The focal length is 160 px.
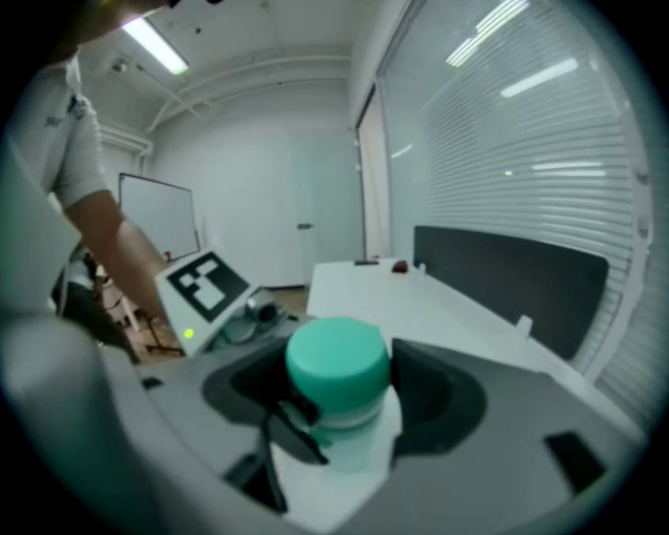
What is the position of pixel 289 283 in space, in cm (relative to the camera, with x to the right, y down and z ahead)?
(-73.7, 26.2, 254.9)

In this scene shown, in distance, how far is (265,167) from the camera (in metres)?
2.01

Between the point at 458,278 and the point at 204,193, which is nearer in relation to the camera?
the point at 458,278

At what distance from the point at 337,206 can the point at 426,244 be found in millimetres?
1561

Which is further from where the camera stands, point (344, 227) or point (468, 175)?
point (344, 227)

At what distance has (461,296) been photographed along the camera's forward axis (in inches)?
19.85

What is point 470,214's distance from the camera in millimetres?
459

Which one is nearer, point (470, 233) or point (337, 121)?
point (470, 233)

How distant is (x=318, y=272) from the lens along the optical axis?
3.117ft

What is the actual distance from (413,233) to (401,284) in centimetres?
33.1

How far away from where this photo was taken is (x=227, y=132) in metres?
1.79

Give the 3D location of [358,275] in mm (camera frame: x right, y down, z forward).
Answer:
(127, 45, 840)

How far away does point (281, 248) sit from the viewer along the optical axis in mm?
2368

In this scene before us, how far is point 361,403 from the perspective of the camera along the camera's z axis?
0.215 feet

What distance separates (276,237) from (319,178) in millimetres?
1073

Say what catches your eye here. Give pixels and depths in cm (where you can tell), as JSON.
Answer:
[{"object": "lid", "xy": [337, 362], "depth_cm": 7.1}, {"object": "small green light", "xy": [188, 334]}]

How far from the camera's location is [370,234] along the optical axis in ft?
8.13

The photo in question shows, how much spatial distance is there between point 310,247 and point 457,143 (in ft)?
6.50
